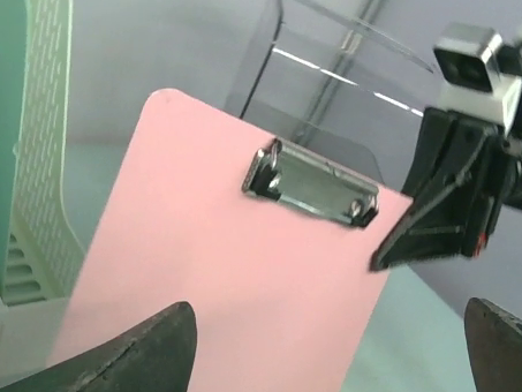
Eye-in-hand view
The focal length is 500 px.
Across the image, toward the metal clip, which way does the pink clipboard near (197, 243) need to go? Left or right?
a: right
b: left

a

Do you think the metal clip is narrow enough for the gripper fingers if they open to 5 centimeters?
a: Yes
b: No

a

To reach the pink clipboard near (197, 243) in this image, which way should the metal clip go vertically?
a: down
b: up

a

